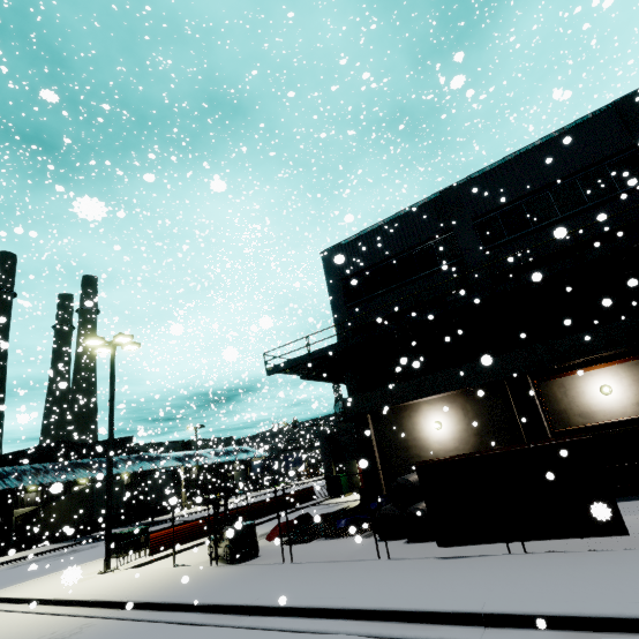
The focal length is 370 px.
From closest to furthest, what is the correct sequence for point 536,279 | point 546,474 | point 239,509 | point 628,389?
point 536,279 → point 546,474 → point 628,389 → point 239,509

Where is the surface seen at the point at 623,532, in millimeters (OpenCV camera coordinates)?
(5918, 4126, 6887)

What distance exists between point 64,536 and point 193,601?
45.4 m

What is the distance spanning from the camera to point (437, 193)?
19.8m

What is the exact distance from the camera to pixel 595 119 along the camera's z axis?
16233mm

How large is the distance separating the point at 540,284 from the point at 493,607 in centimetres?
1258

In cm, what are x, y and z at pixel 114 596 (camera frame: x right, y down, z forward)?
(-594, 810, 1102)

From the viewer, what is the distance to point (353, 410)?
18.8 m

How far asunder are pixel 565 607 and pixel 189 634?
7255 mm

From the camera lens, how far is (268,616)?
774 cm

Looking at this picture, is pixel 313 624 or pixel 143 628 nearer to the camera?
pixel 313 624

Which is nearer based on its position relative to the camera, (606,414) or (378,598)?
(378,598)

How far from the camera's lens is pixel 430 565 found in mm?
8154

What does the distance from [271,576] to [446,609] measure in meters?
5.66

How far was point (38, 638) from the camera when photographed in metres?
9.68

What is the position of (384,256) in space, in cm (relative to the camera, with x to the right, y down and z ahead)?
(382, -363, 2112)

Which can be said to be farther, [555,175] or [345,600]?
[555,175]

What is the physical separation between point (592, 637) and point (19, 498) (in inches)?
2064

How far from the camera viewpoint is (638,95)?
1528 cm

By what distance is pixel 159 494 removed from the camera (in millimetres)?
36715

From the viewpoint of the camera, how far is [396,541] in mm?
11496

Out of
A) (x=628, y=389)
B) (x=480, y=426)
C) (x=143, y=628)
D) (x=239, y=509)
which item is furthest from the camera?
(x=239, y=509)

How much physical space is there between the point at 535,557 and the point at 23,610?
15.9m
